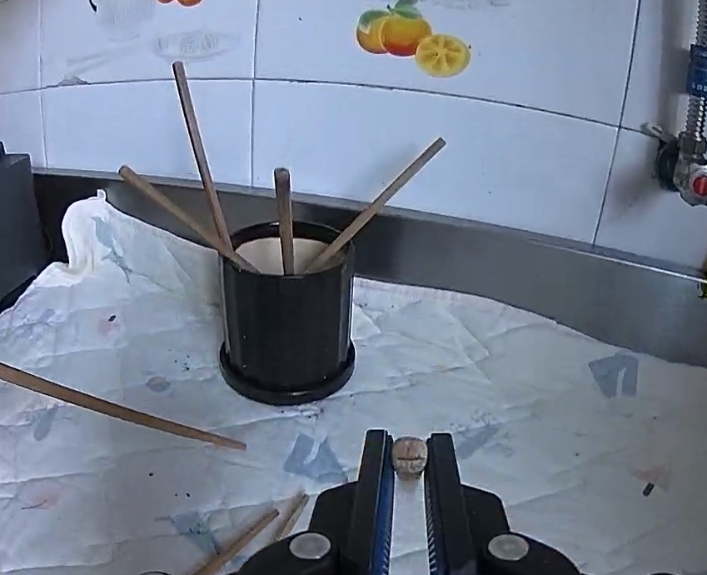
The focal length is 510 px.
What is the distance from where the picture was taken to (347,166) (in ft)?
1.534

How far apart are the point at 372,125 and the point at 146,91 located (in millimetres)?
259

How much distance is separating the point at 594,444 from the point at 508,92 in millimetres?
295

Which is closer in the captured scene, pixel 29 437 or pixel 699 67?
pixel 699 67

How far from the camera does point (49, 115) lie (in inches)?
21.85

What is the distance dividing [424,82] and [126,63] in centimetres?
33.1

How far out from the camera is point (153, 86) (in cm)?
49.3

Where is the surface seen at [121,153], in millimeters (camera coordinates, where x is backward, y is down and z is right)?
(-544, -157, -275)

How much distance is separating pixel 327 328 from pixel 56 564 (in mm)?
255

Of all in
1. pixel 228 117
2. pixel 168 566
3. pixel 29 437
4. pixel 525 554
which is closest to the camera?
pixel 525 554

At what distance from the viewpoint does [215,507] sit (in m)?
0.296

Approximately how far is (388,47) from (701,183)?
278 mm

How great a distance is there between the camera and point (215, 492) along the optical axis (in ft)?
1.006

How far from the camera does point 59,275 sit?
533mm

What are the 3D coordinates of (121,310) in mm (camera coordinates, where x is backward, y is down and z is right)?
(-493, 22, -241)

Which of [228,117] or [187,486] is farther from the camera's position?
[228,117]

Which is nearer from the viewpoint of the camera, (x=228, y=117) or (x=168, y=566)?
(x=168, y=566)

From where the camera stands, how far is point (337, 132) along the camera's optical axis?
0.456 metres

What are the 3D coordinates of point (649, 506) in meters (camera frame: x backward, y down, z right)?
(-0.290, 0.153, 0.205)

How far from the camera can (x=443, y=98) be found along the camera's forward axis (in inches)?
16.23

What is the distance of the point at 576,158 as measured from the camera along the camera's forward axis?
0.396 m

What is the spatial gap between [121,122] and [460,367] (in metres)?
0.456

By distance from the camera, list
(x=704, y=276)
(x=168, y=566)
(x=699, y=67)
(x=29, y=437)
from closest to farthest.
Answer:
1. (x=168, y=566)
2. (x=699, y=67)
3. (x=29, y=437)
4. (x=704, y=276)
